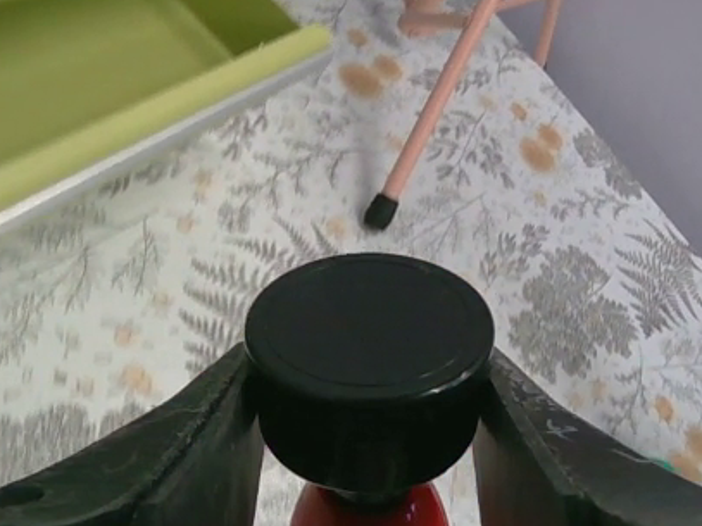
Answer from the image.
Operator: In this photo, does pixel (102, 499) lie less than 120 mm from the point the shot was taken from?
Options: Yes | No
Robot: Yes
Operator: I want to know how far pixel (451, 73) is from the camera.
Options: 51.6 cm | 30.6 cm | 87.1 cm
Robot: 51.6 cm
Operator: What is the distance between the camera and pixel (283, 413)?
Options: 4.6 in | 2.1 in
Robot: 4.6 in
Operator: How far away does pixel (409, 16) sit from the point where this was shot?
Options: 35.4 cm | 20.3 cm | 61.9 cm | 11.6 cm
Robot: 61.9 cm
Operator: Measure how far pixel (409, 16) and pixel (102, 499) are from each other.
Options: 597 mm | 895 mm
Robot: 597 mm
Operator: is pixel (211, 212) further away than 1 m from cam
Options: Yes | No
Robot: No
